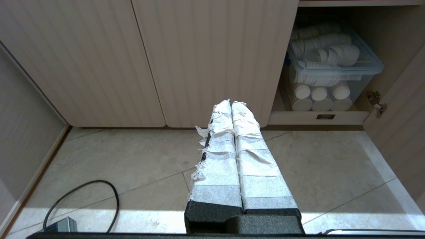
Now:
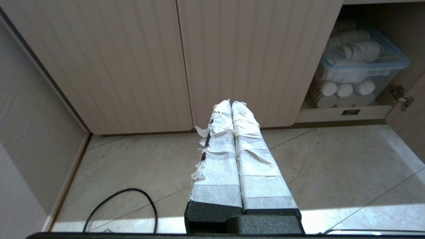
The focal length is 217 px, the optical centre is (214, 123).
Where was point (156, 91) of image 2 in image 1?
[124, 87]
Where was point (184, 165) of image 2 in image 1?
[154, 161]
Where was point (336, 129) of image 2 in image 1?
[312, 134]
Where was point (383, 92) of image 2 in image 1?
[360, 97]
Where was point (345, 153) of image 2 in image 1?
[317, 158]
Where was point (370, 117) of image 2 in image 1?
[347, 122]
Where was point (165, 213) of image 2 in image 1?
[127, 205]
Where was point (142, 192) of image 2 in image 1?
[110, 184]
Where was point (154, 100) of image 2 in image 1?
[124, 96]
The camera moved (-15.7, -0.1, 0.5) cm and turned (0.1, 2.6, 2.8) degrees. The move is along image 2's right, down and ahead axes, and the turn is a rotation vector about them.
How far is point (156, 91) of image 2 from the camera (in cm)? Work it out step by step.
In image 1: (124, 87)
Lens distortion: small
With the camera's turn undone = (124, 87) rotated by (-0.1, -2.6, -2.8) degrees = (111, 91)
Disparity in x = 111 - 156 = -45 px
Pixels from centre = 111 - 214 = -103 px
Depth = (focal length × move right - pixels from centre × move ahead) / disparity = (217 × (-15.7) - (-103) × 0.5) / (-45) = (-3406.9 - (-51.5)) / (-45) = -3355.4 / (-45) = 74.6 cm
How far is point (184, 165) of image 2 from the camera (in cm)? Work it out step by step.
In image 1: (154, 161)
Lens distortion: small
With the camera's turn undone = (154, 161) rotated by (-0.1, -2.6, -2.8) degrees = (145, 165)
Disparity in x = 145 - 184 = -39 px
Pixels from centre = 145 - 214 = -69 px
Depth = (focal length × move right - pixels from centre × move ahead) / disparity = (217 × (-15.7) - (-69) × 0.5) / (-39) = (-3406.9 - (-34.5)) / (-39) = -3372.4 / (-39) = 86.5 cm
